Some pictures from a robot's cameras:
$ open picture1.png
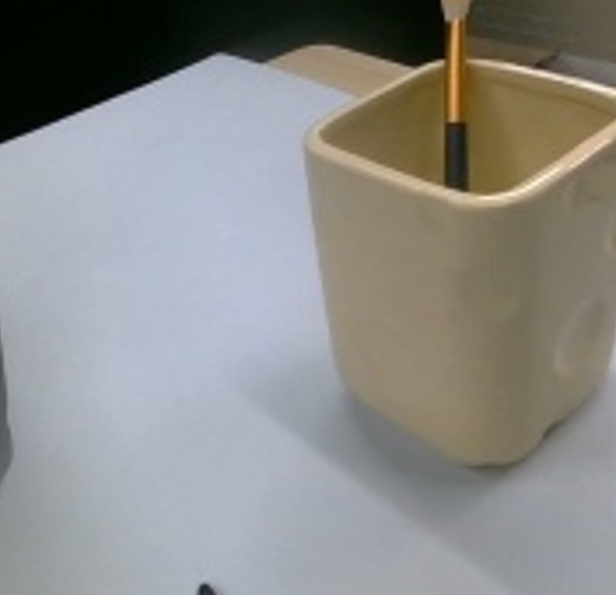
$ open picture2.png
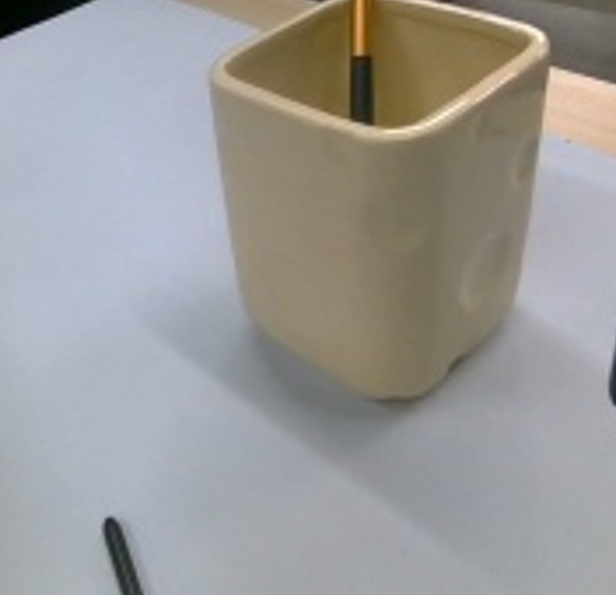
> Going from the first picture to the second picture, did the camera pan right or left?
Right.
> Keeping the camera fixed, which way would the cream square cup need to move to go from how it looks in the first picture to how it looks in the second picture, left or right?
Left.
